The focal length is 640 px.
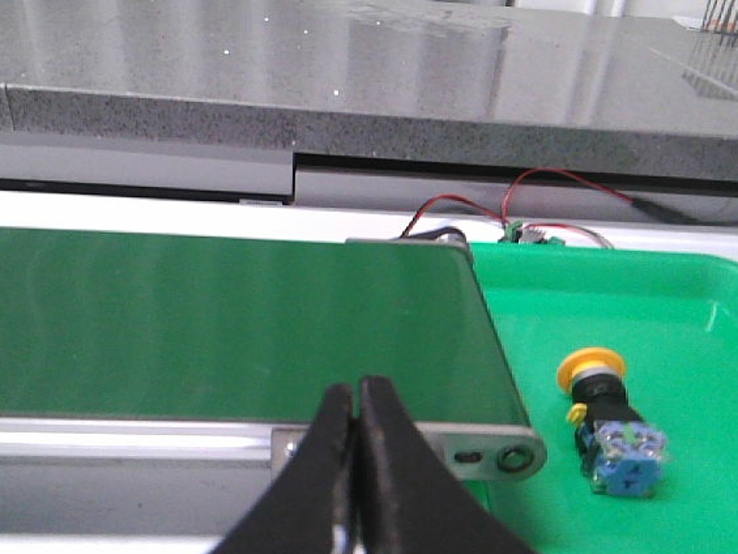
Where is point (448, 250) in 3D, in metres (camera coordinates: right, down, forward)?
(0.048, -0.016, 0.392)

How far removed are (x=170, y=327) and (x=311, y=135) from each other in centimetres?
25.9

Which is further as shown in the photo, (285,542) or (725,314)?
(725,314)

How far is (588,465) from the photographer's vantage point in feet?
1.104

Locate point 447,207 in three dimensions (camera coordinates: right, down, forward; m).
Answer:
(0.071, -0.063, 0.579)

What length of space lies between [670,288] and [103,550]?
410 mm

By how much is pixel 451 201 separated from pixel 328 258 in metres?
0.234

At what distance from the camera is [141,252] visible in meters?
0.359

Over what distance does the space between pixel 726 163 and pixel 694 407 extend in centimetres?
26.1

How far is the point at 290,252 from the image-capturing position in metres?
0.373

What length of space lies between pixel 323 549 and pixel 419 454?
0.079 feet

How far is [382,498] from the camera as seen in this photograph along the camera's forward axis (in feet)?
0.258

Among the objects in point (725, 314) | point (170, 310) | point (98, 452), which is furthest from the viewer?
point (725, 314)

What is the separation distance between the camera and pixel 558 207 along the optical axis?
1.928ft

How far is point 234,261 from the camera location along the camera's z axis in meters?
0.360

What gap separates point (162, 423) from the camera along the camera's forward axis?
25.9 cm

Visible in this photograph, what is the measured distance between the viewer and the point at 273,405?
0.271 metres

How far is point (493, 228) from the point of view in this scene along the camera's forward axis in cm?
56.6

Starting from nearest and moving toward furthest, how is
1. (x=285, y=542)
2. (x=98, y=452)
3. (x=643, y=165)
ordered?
(x=285, y=542)
(x=98, y=452)
(x=643, y=165)

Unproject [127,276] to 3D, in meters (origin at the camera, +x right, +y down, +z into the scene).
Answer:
(-0.128, 0.000, 0.339)

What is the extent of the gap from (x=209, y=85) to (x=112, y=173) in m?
0.113

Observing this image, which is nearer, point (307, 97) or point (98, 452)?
point (98, 452)
